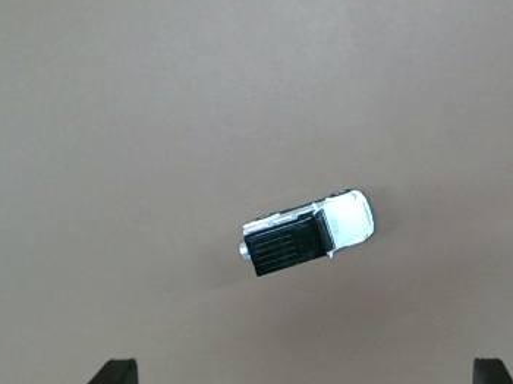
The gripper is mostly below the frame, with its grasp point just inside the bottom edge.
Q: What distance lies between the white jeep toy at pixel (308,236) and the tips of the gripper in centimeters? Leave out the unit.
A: 36.8
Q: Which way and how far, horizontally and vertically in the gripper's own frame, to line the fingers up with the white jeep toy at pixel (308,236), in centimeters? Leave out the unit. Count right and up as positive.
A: -2.3, -4.5
